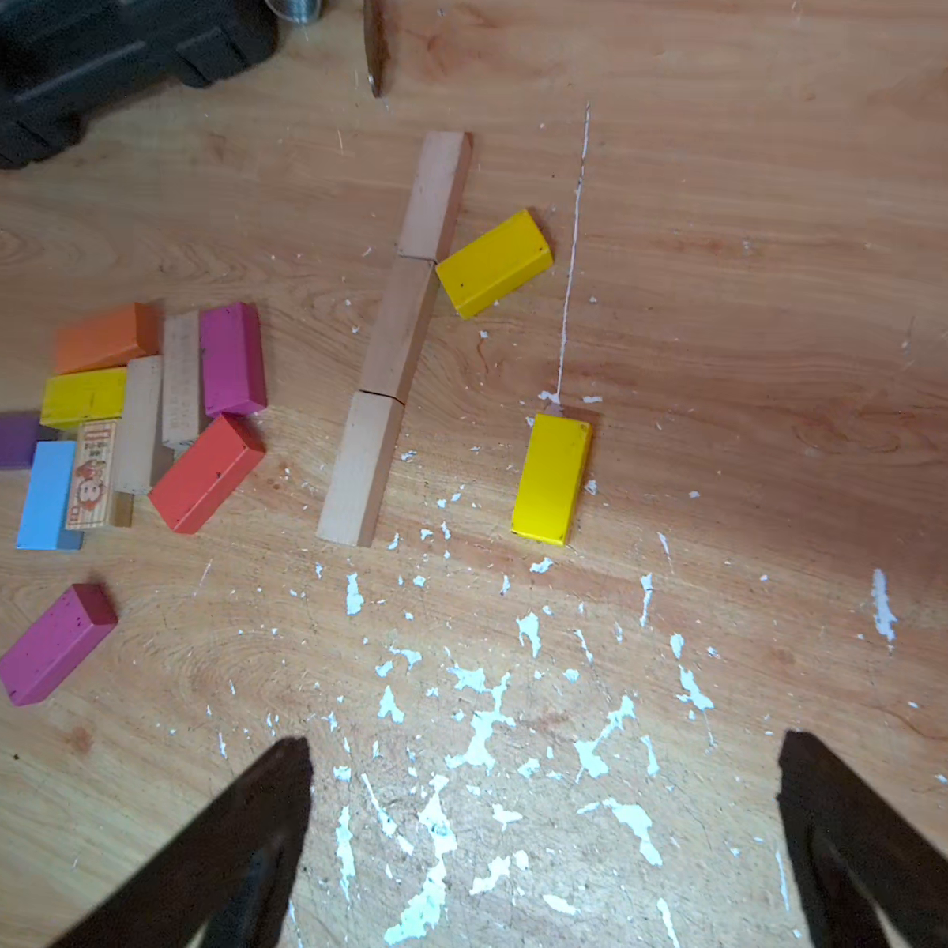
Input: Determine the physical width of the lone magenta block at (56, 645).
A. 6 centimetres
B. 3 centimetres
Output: B. 3 centimetres
